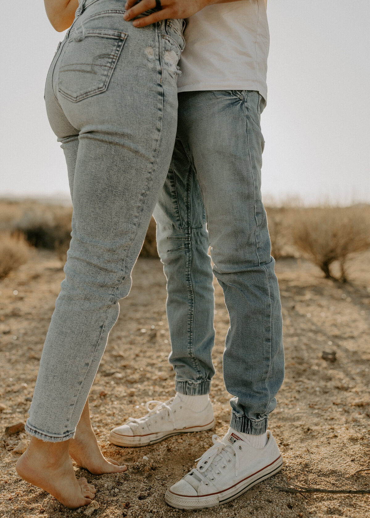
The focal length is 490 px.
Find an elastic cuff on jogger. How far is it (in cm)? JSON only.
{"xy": [248, 425], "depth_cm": 105.4}
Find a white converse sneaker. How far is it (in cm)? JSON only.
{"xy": [225, 473], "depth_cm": 102.6}
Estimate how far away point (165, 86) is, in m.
0.877
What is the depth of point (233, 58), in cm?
96.6
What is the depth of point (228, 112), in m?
0.957
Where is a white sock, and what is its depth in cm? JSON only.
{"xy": [253, 438], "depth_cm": 106.3}
